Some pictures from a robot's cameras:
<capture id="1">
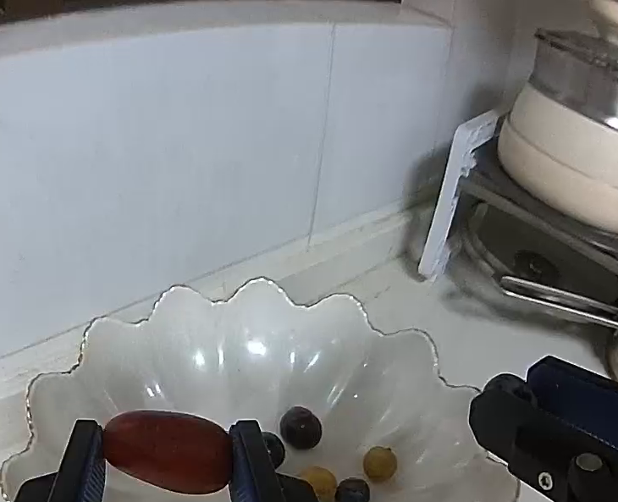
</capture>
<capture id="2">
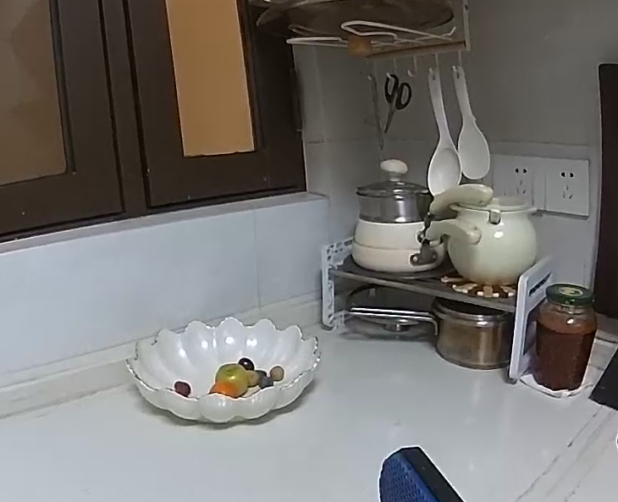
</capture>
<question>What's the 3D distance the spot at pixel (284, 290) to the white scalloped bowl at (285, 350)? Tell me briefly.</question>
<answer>Approximately 20.2 cm.</answer>
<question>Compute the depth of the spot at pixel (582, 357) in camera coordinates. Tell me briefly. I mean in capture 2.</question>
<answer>The depth is 71.9 cm.</answer>
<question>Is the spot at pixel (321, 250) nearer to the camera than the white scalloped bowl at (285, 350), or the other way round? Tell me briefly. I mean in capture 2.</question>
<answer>The white scalloped bowl at (285, 350) sits closer.</answer>
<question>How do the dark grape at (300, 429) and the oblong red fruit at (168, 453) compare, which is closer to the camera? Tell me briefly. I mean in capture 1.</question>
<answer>That would be the oblong red fruit.</answer>
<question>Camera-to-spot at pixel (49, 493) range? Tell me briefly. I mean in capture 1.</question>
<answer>It's about 7.7 cm away.</answer>
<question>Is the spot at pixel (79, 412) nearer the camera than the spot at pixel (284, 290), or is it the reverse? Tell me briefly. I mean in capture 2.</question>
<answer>the spot at pixel (79, 412)</answer>
